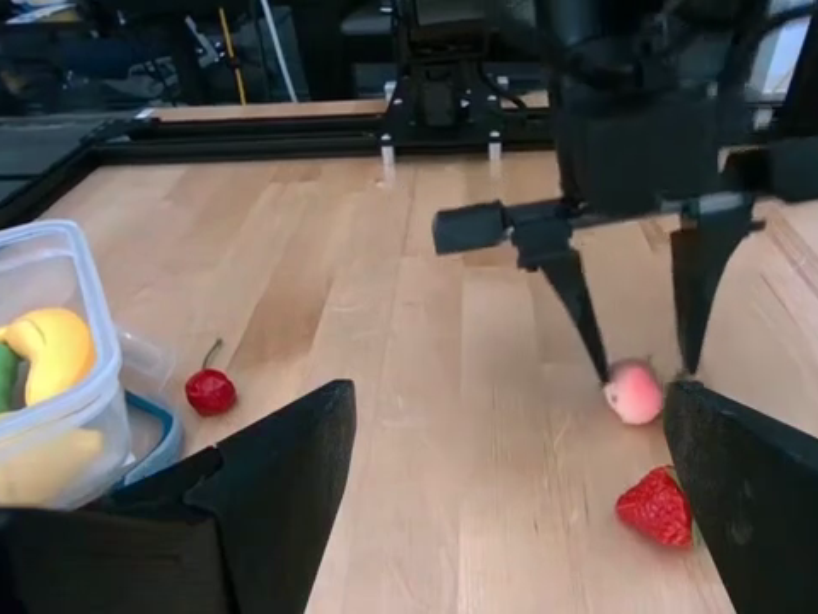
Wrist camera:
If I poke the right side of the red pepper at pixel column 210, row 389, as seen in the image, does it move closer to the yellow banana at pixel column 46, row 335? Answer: Yes
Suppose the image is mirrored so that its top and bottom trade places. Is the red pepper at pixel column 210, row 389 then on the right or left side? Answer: Left
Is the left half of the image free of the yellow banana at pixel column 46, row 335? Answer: No
